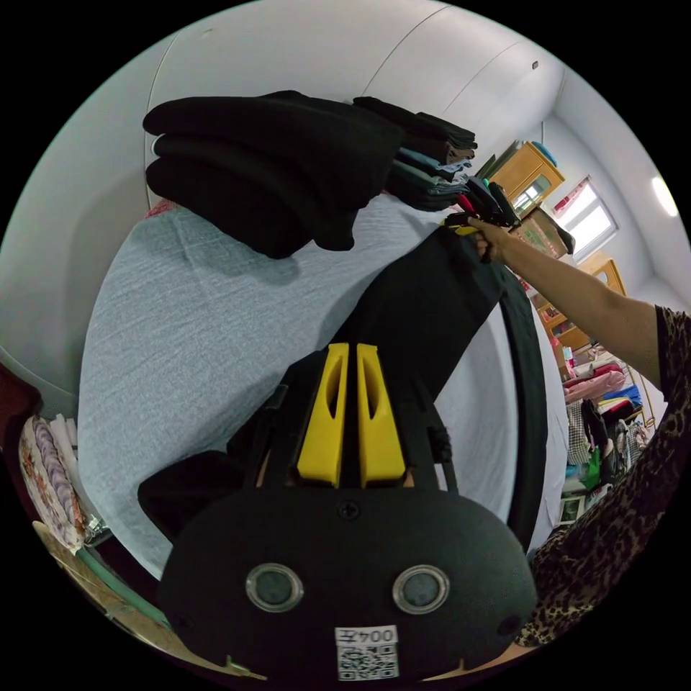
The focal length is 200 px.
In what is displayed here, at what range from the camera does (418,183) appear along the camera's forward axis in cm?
41.3

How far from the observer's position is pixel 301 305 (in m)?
0.21

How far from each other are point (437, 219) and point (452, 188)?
4.64 inches

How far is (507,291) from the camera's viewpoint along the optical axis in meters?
0.55

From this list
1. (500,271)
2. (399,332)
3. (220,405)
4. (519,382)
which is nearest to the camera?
(220,405)

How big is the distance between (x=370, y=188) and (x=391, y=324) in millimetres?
153

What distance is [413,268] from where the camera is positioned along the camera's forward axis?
0.32 metres

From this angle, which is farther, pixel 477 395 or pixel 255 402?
pixel 477 395

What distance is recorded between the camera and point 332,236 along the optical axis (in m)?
0.19

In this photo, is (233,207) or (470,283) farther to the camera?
(470,283)

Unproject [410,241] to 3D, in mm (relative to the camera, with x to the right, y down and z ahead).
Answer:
(131, -234, 383)

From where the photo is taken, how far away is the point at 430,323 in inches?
11.02

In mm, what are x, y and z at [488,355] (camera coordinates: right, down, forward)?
(265, 7, 333)

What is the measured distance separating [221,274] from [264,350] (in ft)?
0.32

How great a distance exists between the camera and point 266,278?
0.662 ft

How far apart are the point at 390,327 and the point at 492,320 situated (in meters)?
0.33

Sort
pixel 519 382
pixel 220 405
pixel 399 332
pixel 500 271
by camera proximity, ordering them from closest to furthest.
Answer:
pixel 220 405
pixel 399 332
pixel 519 382
pixel 500 271

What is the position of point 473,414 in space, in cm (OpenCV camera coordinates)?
(18.3, 9.0, 25.7)

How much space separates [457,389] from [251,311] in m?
0.27

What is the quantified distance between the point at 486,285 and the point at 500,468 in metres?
0.45

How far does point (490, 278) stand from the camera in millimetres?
499

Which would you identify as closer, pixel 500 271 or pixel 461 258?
pixel 461 258

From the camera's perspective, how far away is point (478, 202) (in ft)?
3.77
